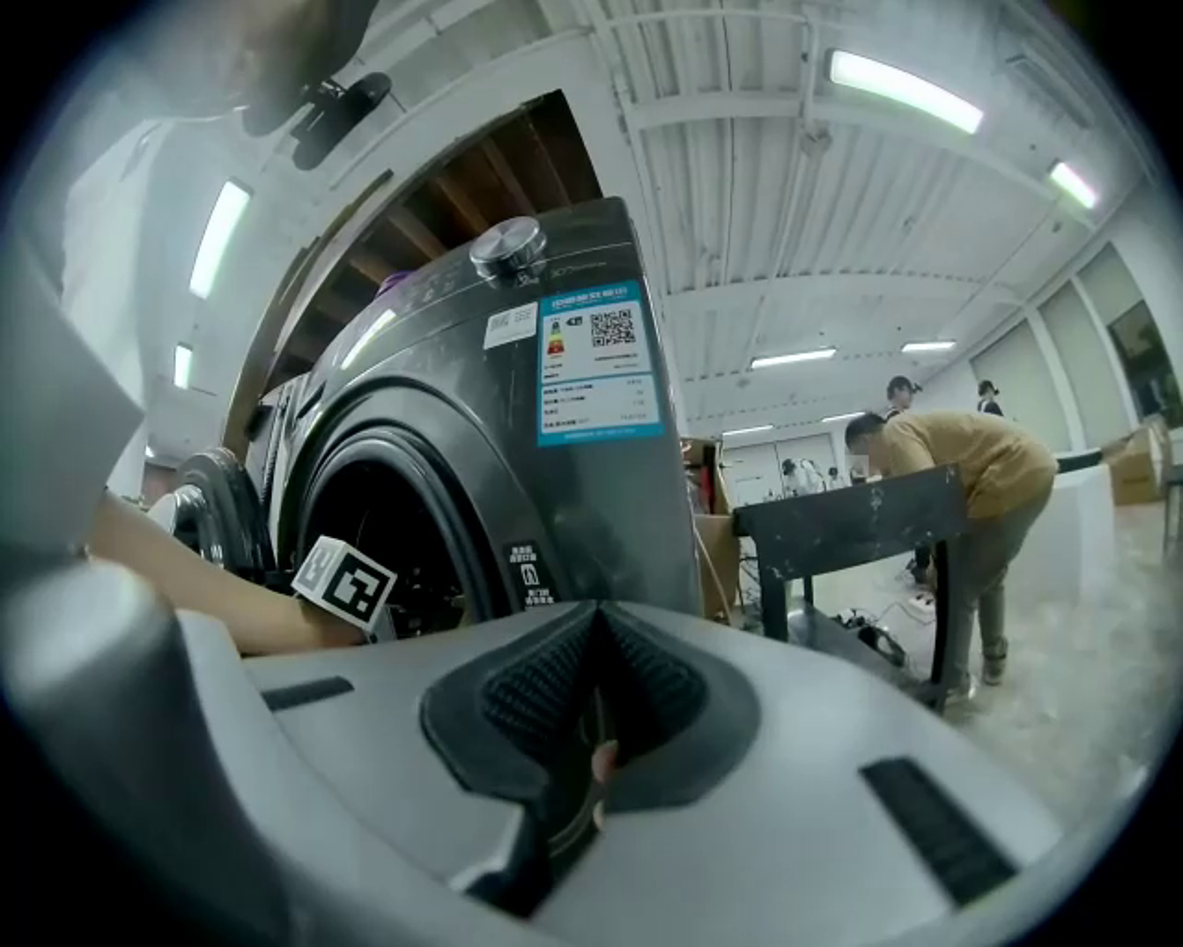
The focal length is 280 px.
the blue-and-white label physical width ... 6.6 centimetres.
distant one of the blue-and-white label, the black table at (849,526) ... The black table.
